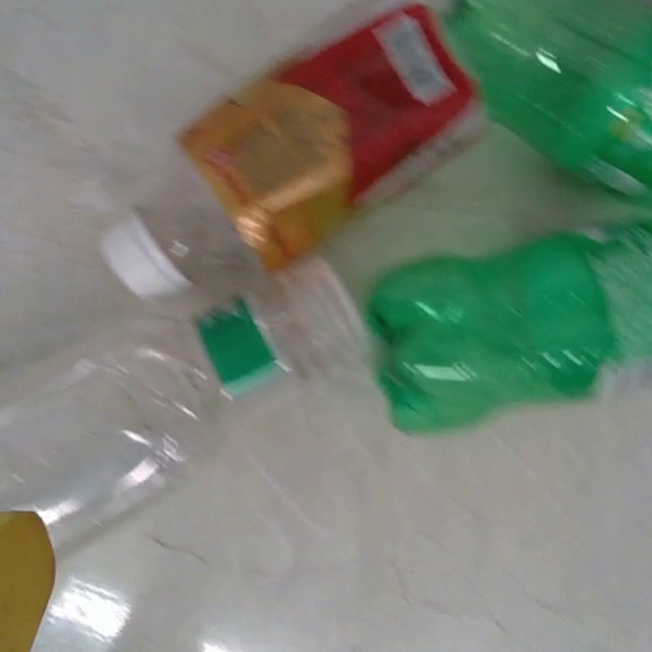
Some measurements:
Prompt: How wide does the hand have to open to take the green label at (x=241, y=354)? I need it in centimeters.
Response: ~1.8 cm

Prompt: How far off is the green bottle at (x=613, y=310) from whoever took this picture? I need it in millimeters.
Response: ~194 mm

